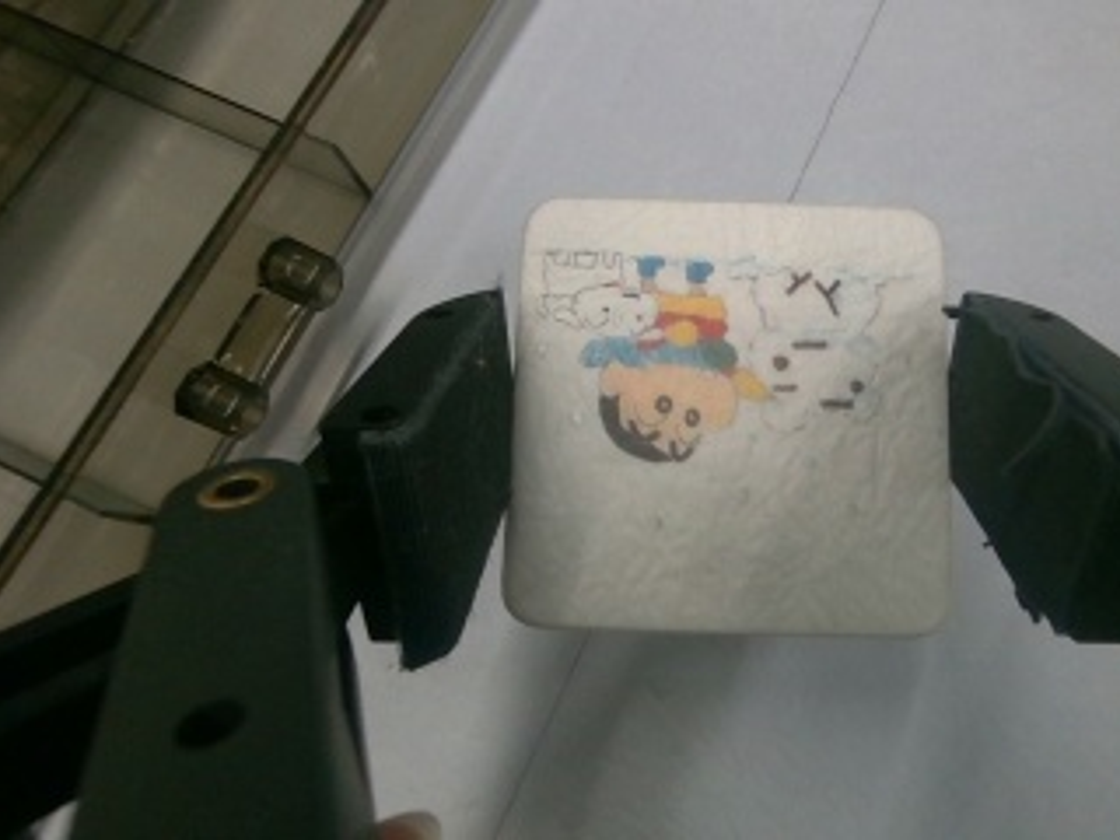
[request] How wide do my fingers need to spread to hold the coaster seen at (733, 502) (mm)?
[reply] 60
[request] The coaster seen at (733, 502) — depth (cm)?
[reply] 10.3
